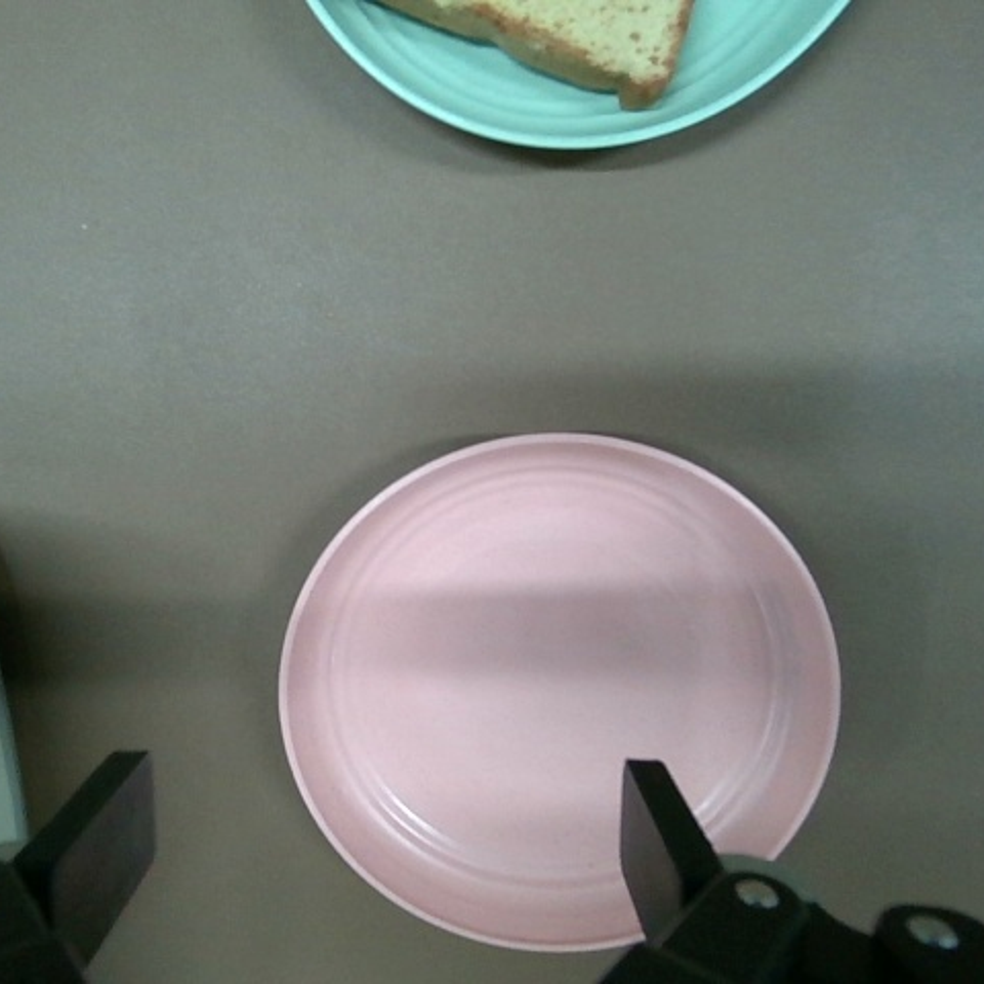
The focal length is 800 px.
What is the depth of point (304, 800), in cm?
29.4
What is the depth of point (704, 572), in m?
0.290
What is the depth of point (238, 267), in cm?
28.3
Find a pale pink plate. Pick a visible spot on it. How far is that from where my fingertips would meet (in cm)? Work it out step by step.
Where the fingertips would meet: at (389, 801), depth ≈ 16.4 cm
Pale pink plate: at (560, 687), depth ≈ 30.4 cm
Ahead = object depth − fingertip depth = 30.4 − 16.4 = 14.0 cm
Right of the fingertips ≈ 5.7 cm
Down from the fingertips ≈ 0.9 cm
Distance = √(ahead² + right² + down²) = √(14.0² + 5.7² + 0.9²) = 15.1 cm
